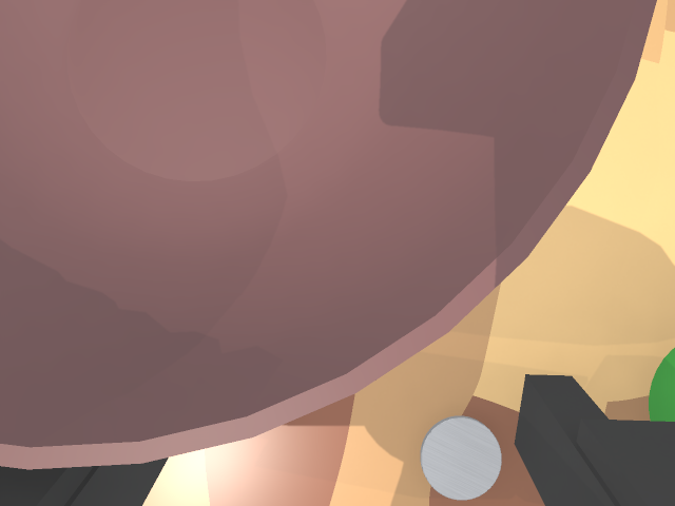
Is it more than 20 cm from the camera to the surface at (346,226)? no
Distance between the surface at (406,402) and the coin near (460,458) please approx. 2.1 cm
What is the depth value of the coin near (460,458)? approx. 11.8 cm
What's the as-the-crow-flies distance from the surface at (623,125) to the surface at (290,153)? approx. 9.8 cm
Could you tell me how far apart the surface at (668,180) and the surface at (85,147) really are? approx. 16.6 cm
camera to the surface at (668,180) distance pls approx. 12.5 cm
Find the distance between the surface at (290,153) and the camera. approx. 11.9 cm
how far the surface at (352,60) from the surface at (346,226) approx. 5.1 cm
